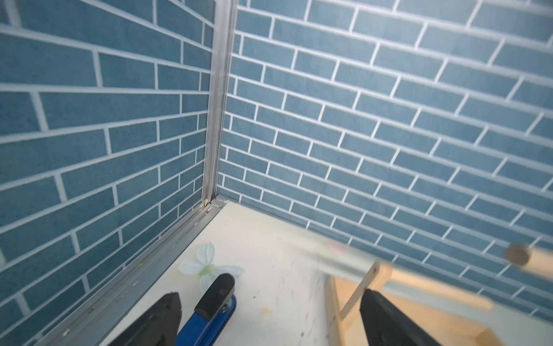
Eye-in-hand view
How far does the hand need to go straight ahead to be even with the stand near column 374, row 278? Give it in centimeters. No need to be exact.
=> 10 cm.
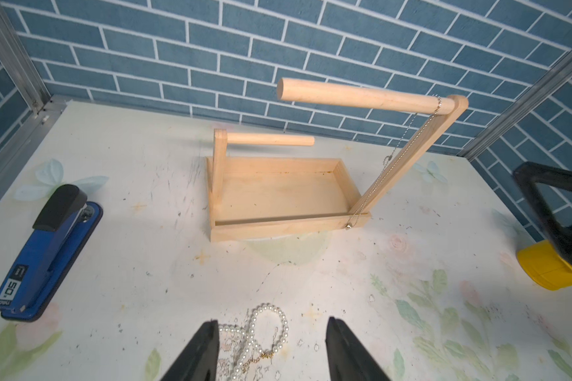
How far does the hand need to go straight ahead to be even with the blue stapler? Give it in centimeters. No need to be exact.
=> 15 cm.
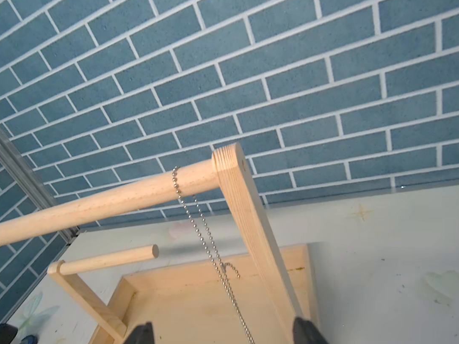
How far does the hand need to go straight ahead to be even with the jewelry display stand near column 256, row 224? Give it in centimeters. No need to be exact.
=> 9 cm.
